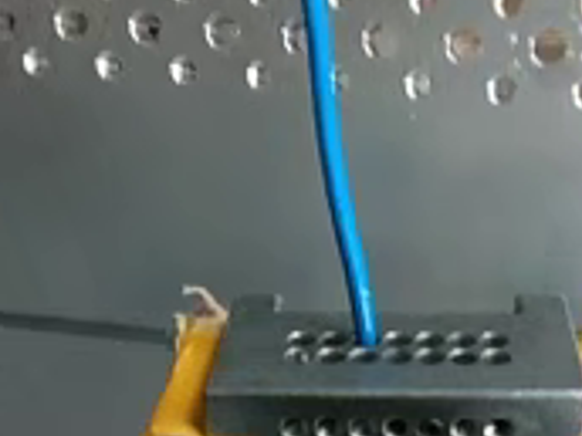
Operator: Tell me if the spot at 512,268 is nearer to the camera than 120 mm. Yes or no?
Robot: no
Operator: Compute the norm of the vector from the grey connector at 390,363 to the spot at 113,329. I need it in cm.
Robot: About 17.7 cm.
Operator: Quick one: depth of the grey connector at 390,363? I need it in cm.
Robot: The depth is 11.4 cm.
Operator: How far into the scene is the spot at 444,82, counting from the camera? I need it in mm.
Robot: About 244 mm from the camera.
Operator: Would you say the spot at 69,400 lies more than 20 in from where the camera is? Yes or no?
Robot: no
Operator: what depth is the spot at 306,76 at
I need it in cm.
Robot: The depth is 25.4 cm.
